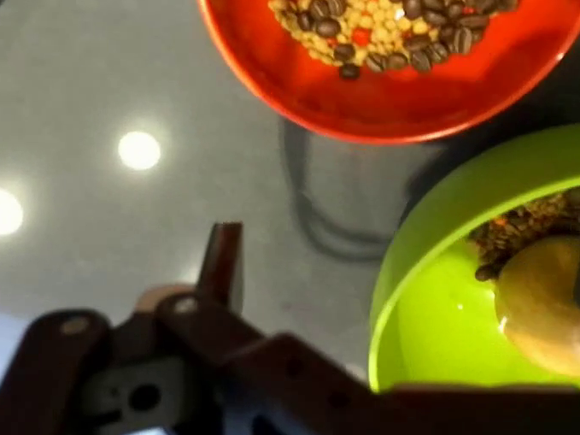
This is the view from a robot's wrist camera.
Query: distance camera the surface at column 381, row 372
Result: Around 26.8 centimetres
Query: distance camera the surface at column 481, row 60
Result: Around 24.9 centimetres
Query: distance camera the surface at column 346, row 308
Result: Around 36.1 centimetres
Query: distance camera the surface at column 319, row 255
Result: Around 34.2 centimetres
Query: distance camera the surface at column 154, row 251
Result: Around 35.2 centimetres
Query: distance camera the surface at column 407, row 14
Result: Around 24.9 centimetres
